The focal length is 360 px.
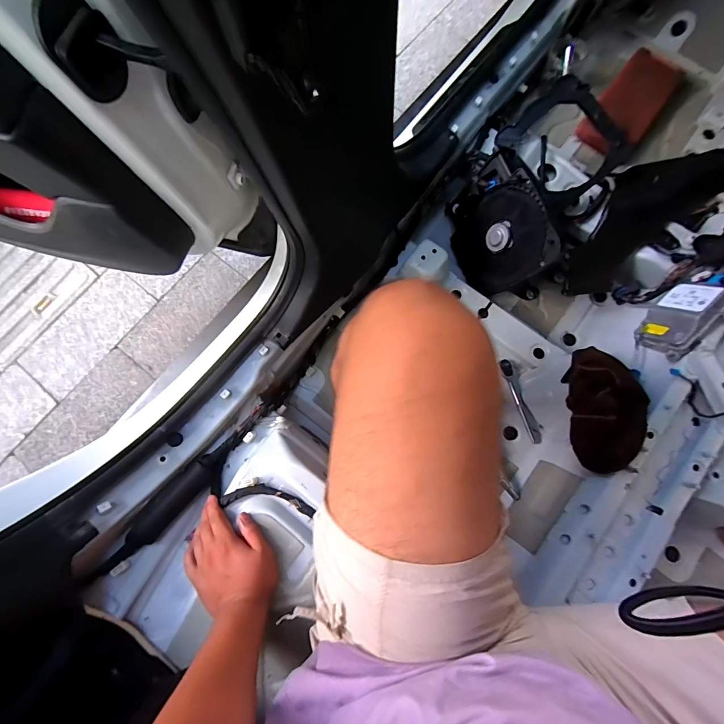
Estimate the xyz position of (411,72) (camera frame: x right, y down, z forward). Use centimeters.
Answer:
(17.9, -104.4, 128.6)

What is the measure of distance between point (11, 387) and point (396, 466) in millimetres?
1291

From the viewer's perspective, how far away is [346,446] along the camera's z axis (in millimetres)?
288

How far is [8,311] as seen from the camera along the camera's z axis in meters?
1.072

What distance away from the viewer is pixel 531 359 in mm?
797

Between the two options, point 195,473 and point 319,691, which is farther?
point 195,473

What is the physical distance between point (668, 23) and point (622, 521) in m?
1.289

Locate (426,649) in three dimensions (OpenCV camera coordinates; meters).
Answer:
(0.055, 0.247, 0.307)

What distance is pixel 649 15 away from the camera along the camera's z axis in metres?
0.961

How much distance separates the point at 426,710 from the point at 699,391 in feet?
2.367

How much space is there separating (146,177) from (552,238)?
67.1 centimetres

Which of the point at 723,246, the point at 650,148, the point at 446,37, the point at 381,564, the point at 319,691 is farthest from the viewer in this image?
the point at 446,37

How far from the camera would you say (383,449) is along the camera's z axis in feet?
0.868

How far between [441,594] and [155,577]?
48.7 cm

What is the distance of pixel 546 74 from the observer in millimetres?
902

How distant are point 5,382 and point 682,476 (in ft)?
5.455

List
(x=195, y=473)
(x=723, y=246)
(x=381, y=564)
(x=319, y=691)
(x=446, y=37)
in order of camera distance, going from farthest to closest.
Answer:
(x=446, y=37)
(x=723, y=246)
(x=195, y=473)
(x=319, y=691)
(x=381, y=564)

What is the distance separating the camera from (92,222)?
1.486 ft

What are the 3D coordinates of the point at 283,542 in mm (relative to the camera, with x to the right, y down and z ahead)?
(-118, 272, 538)

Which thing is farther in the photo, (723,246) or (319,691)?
(723,246)

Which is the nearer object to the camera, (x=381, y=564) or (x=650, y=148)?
(x=381, y=564)

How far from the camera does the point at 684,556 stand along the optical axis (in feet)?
2.484

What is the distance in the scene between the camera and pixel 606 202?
30.19 inches
